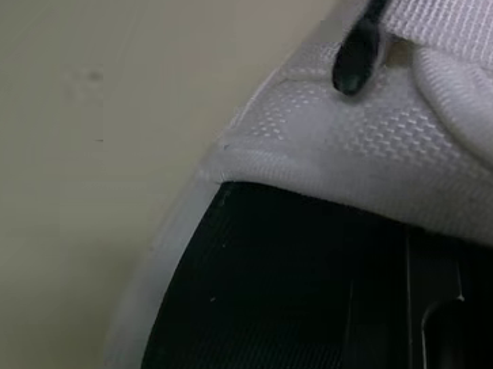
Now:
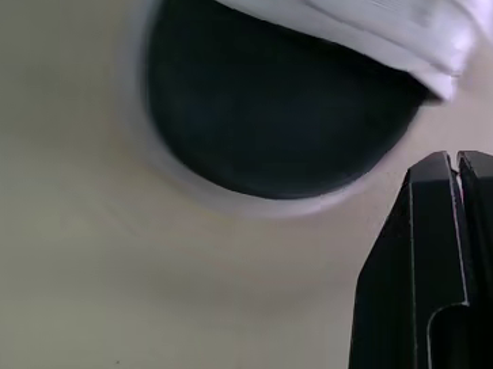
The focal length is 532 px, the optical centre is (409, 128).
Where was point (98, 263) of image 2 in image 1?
out of view
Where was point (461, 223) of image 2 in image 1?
on the gripper
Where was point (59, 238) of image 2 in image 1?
out of view
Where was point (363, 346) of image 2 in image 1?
on the gripper
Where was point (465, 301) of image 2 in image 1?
on the gripper
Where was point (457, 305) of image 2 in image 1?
on the gripper
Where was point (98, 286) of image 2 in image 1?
out of view
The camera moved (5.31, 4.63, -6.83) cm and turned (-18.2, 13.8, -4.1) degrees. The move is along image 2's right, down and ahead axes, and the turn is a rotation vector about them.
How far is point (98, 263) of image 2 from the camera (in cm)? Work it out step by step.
In image 1: out of view, so can't triangulate
Depth ≈ 13.3 cm
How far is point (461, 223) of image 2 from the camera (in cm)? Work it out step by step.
In image 1: it moves with the camera, so can't triangulate
Depth ≈ 7.5 cm
